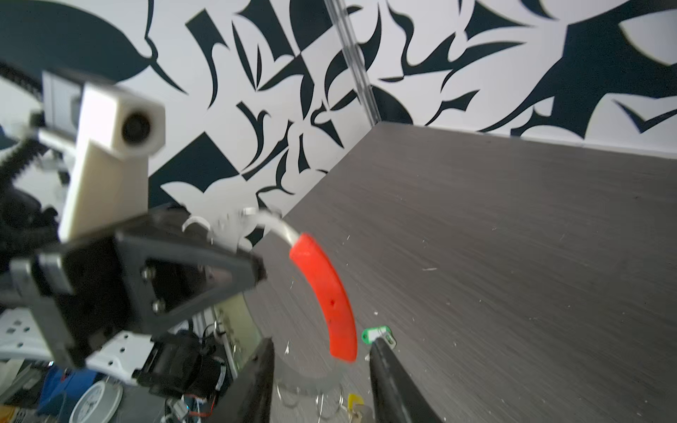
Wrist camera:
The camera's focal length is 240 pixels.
So how far away from us is the red sleeve at <326, 292> in this picture? 137 mm
How far are the spot at <435, 391> and the red sleeve at <326, 292> from each other? 283 mm
Check: the spot at <568, 284> nearer than 730 mm to camera? yep
Compared with the spot at <505, 139>, is the spot at <298, 260> closer to the camera? yep
am i right that the spot at <350, 221> is further from camera than the spot at <435, 391> yep
Camera-to-spot at <138, 146> range? 140 mm
